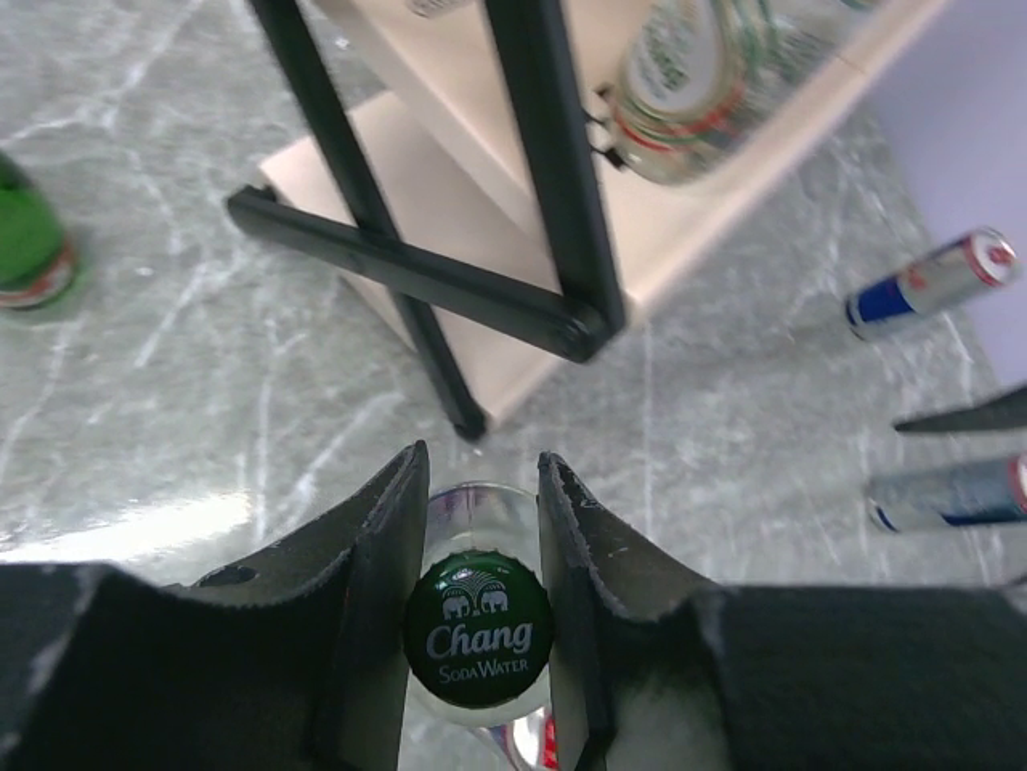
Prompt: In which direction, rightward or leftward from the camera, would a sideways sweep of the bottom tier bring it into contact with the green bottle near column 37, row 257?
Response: Leftward

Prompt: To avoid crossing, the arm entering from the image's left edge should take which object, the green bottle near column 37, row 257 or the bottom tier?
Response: The green bottle

